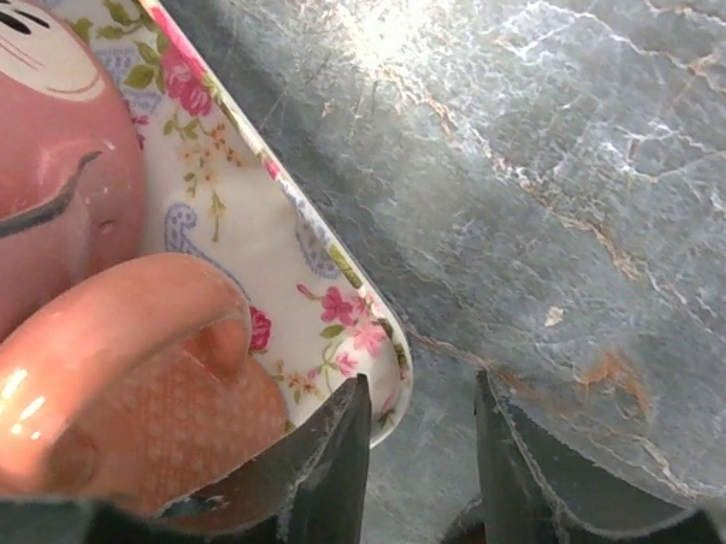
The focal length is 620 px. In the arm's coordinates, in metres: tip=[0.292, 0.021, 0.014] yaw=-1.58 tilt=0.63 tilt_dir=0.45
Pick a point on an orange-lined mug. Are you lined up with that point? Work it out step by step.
Orange-lined mug: at (67, 395)
Spot straight below the gripper: (435, 373)
Gap right in the image ≈ -0.030 m
Gap up in the image ≈ 0.025 m (as if seen from straight overhead; perspective puts the point's pixel below the landing spot)
Image right, in the arm's axes = (cos(yaw), sin(yaw)) = (cos(-1.58), sin(-1.58)) = (-0.009, -1.000)
Image up, in the arm's axes = (-sin(yaw), cos(yaw)) = (1.000, -0.009)
Move = gap right * image right + gap up * image up = -0.030 * (-0.009, -1.000) + 0.025 * (1.000, -0.009) = (0.025, 0.030) m
New position = tip + move = (0.292, 0.021) + (0.025, 0.030) = (0.317, 0.051) m
Distance to move = sqrt(0.025^2 + 0.030^2) = 0.039 m
Lined up (within 0.02 m)? 0.039 >= 0.02, so no
